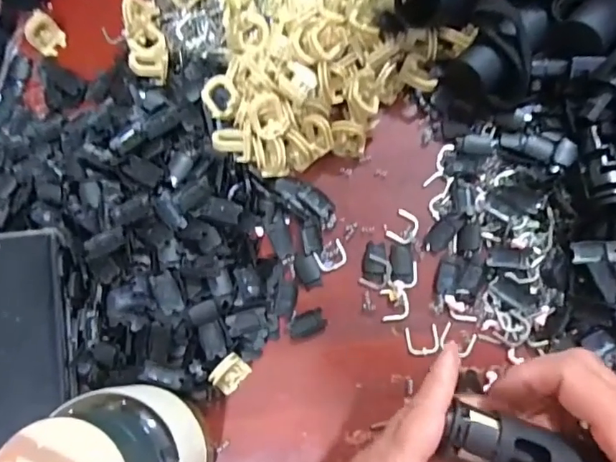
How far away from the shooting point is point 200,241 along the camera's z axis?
29.2 centimetres

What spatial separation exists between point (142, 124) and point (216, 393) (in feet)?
0.558

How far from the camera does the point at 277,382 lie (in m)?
0.299

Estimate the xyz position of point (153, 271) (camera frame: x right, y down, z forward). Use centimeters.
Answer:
(-8.9, 2.3, 28.6)

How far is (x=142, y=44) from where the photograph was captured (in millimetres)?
343

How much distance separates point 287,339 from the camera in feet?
0.997

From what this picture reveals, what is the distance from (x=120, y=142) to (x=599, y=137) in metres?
0.282

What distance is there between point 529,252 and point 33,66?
360 mm

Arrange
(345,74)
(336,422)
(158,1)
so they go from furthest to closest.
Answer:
1. (158,1)
2. (345,74)
3. (336,422)

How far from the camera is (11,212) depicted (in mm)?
316

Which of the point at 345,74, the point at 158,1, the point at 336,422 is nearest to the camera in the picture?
the point at 336,422

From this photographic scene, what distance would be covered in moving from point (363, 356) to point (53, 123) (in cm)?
25.9

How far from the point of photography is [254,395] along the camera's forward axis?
298 mm

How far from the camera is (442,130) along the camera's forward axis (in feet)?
1.076

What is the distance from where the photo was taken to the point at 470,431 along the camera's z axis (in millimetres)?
218

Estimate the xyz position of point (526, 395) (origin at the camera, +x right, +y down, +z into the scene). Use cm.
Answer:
(10.1, 7.7, 23.2)

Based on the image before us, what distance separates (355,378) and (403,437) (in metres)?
0.083

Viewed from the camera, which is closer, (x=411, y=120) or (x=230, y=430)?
(x=230, y=430)

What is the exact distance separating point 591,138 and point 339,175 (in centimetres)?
14.9

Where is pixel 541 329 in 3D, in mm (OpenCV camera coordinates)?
(135, 57, 290)

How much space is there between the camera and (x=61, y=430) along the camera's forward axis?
0.638ft

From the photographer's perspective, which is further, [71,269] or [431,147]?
[431,147]
